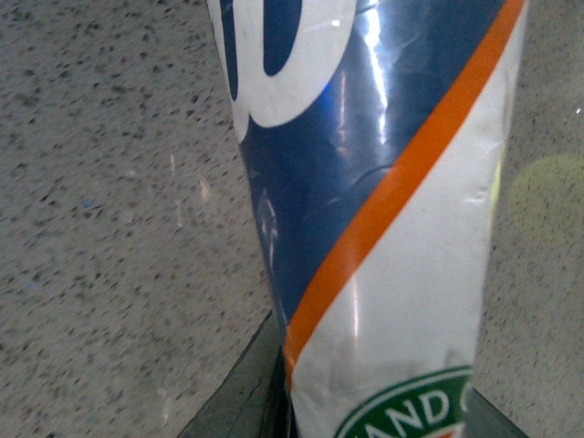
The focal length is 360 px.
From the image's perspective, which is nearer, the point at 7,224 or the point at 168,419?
the point at 7,224

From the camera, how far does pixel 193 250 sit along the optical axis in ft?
0.44

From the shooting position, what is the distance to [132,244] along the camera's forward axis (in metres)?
0.13

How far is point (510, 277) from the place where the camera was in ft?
0.68

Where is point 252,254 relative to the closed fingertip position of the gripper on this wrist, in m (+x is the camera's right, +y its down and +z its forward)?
(-0.024, -0.010, 0.044)

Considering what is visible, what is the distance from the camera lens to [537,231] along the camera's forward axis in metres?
0.21

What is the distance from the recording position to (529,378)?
215mm

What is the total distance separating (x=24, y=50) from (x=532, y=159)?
9.73 inches

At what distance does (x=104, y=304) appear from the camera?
0.12 meters

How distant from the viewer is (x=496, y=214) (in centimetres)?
20.0

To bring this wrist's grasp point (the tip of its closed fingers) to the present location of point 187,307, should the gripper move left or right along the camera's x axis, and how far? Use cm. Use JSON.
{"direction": "left", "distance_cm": 4.7}

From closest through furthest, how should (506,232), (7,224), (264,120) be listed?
(264,120), (7,224), (506,232)

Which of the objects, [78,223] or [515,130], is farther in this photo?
[515,130]

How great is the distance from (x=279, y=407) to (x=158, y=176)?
0.308 feet

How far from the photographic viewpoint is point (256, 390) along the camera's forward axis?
0.06 m

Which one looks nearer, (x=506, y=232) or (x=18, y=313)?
(x=18, y=313)

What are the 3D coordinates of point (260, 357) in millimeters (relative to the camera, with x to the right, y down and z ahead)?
(-6, 27, 72)

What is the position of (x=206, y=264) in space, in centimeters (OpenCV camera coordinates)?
(-3.2, 1.5, 13.7)

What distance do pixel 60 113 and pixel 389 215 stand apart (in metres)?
0.12

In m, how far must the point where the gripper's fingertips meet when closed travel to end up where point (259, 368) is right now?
0.04

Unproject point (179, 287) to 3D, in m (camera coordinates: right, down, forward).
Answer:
(-0.042, 0.024, 0.133)

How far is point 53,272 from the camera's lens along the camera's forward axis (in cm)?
11.7

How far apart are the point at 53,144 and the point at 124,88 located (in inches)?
1.17

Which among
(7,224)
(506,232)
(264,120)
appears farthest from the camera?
(506,232)

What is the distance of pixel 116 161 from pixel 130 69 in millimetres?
33

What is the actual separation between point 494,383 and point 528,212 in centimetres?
10.1

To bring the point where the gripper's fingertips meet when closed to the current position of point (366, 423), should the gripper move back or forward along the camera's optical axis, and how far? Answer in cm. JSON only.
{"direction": "back", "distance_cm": 4.6}
